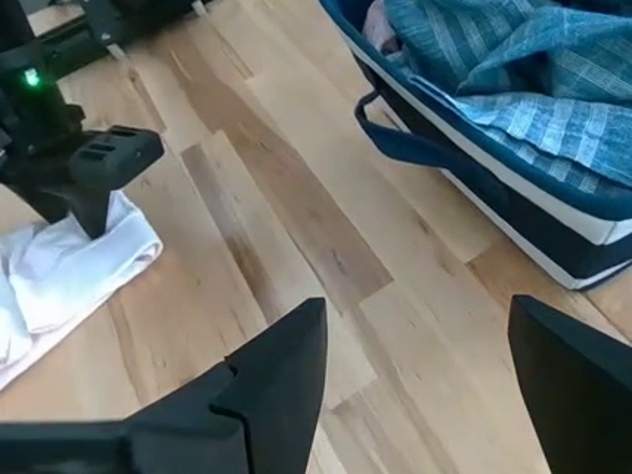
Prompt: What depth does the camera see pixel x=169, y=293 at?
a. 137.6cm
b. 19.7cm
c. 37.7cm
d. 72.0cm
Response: c

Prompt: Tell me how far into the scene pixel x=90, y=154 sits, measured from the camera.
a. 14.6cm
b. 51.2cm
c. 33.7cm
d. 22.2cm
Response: c

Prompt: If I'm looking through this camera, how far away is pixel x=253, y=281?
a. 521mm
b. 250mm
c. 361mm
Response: c

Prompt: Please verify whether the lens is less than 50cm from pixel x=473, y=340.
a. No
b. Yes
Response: b

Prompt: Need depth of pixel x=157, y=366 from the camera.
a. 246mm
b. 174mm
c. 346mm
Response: c

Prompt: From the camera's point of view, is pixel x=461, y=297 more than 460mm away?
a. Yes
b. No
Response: b

